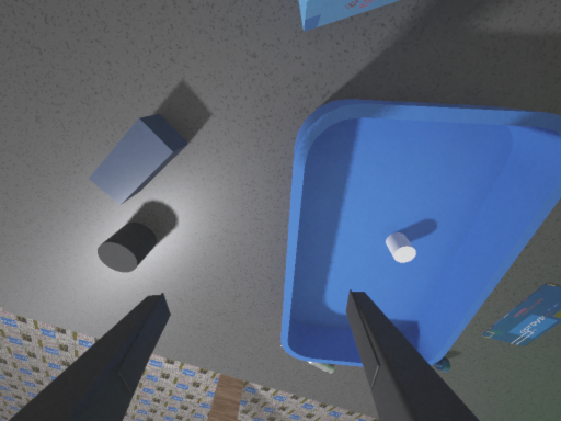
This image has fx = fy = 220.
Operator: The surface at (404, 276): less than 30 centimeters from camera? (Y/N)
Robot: Y
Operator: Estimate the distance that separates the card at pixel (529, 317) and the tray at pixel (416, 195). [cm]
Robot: 20.0 centimeters
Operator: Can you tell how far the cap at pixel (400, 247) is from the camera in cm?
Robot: 17.0 centimeters
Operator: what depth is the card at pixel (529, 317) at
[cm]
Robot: 22.6 centimeters
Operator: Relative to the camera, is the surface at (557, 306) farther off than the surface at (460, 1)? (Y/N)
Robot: Y
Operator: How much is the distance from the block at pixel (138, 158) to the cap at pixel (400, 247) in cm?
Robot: 19.6 centimeters
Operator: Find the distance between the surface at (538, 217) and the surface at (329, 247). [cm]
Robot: 13.0 centimeters
